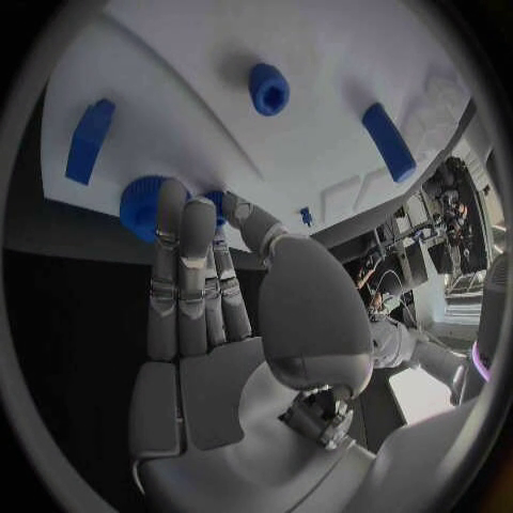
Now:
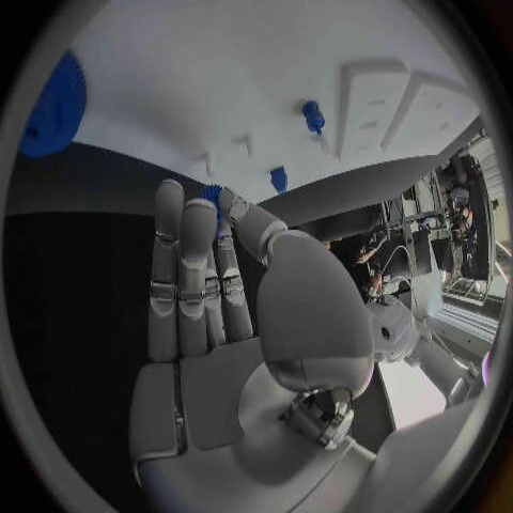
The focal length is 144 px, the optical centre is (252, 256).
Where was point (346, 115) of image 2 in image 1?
[325, 208]
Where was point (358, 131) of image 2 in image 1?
[334, 211]
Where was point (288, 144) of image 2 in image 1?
[290, 224]
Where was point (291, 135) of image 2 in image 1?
[293, 221]
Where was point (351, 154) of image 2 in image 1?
[332, 219]
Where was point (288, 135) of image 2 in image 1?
[291, 221]
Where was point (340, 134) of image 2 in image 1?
[323, 213]
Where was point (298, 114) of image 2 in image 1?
[297, 213]
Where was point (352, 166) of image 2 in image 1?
[335, 222]
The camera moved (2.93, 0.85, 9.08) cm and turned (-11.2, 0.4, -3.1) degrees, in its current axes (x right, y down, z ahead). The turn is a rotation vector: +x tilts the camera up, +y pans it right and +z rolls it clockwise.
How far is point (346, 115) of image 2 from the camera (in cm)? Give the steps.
Match in image 1: (325, 208)
Lens distortion: too large to triangulate
Depth ~ 8.0 cm
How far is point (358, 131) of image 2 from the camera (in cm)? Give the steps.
Match in image 1: (334, 211)
Lens distortion: too large to triangulate
Depth ~ 9.6 cm
